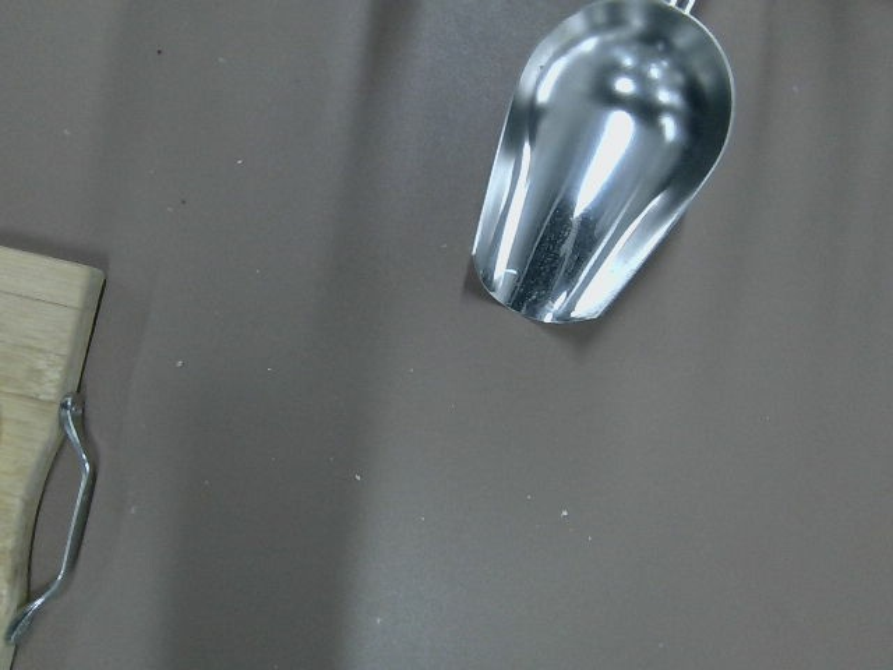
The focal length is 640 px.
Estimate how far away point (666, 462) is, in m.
0.32
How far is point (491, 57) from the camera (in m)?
0.33
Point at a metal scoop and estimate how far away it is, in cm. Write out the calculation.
Location: (600, 168)
Endpoints: (504, 126), (700, 187)
Apparent size = sqrt((700 - 504)^2 + (187 - 126)^2) = 205 px
True size: about 9.3 cm
Depth = focal length * true size / apparent size = 640 * 9.3 / 205 = 29.0 cm
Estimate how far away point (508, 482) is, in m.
0.32
